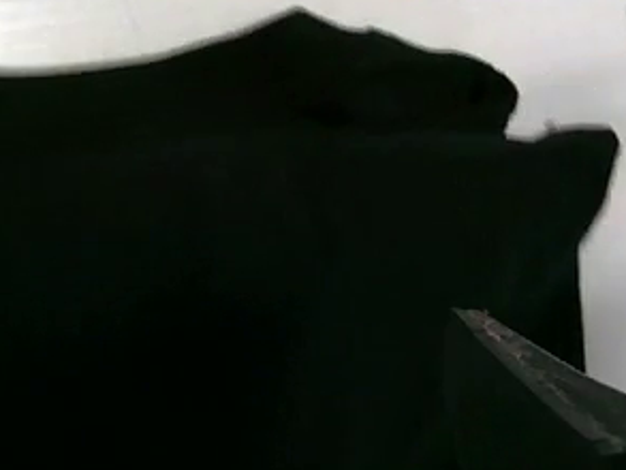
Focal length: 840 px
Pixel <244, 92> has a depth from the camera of twenty-four centimetres.
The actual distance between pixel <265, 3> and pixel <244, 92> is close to three centimetres.
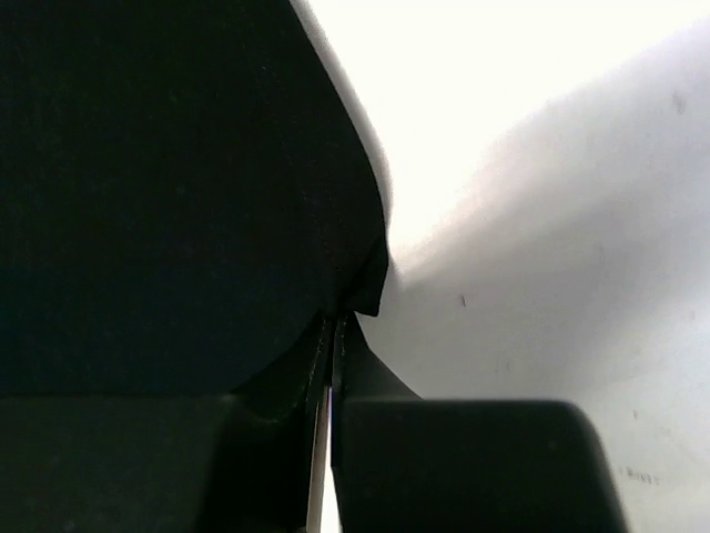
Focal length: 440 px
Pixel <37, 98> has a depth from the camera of fifteen centimetres.
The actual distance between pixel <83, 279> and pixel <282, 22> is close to thirteen centimetres.
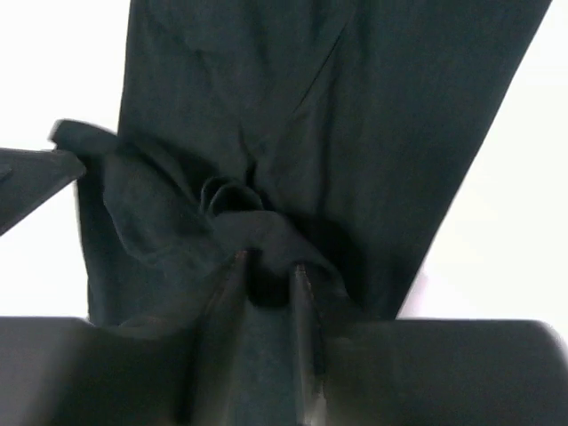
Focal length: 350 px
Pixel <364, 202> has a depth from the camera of eighteen centimetres.
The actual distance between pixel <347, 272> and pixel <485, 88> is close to eleven centimetres.
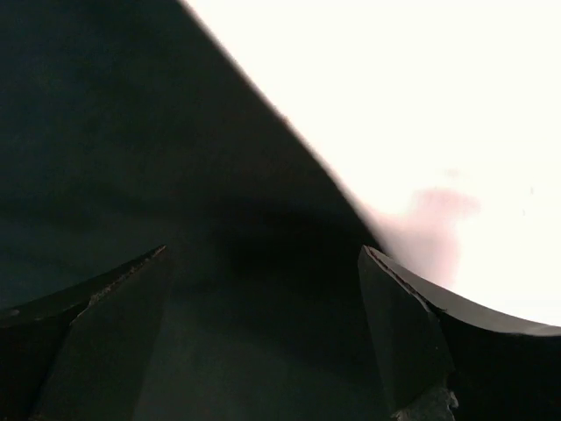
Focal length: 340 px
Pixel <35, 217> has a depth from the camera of twenty-three centimetres.
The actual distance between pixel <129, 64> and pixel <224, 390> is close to twenty-one centimetres.
